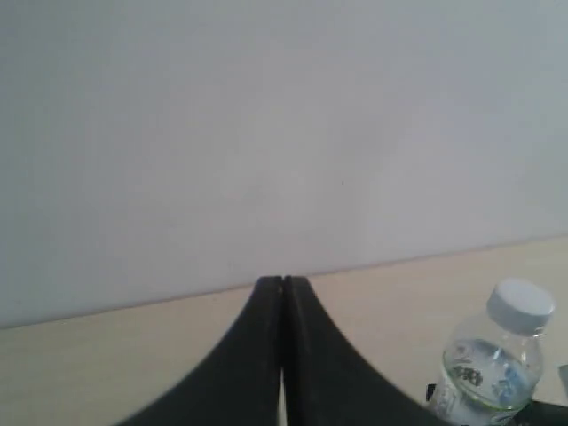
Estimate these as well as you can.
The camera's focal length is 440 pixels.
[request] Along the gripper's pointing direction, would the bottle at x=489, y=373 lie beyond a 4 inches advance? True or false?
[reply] true
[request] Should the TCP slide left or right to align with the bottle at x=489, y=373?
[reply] right
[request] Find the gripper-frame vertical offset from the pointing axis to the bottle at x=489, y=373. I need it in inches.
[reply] down: 6.8 inches
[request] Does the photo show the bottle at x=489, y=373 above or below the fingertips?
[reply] below
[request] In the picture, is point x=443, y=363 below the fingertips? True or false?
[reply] true
